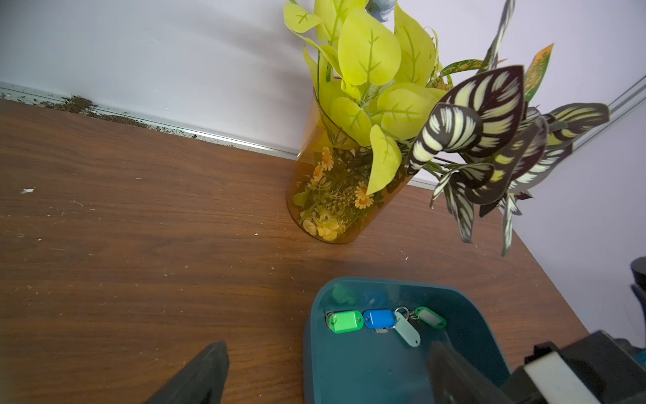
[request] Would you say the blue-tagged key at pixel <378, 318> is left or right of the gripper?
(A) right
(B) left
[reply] (A)
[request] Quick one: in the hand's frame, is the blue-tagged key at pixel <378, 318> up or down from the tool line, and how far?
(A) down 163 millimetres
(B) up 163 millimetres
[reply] (A)
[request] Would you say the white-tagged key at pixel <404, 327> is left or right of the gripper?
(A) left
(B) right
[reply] (B)
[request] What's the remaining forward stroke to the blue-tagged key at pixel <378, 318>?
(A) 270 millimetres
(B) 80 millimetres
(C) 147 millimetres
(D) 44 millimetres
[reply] (C)
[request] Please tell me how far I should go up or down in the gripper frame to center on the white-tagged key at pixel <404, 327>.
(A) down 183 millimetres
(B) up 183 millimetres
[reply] (A)
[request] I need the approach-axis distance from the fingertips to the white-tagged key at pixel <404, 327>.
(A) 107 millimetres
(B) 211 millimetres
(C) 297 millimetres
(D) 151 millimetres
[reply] (D)
